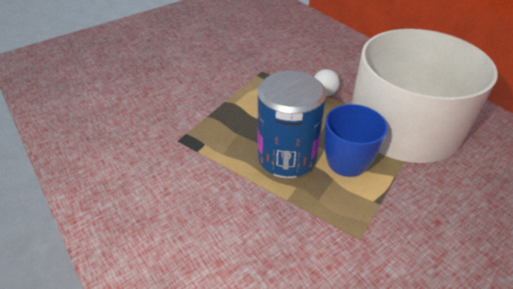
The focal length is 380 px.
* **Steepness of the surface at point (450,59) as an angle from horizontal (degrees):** 90
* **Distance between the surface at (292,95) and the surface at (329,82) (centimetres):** 16.8
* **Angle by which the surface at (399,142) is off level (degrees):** 89
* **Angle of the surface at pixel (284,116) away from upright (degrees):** 0
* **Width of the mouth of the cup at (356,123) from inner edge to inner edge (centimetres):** 6.6
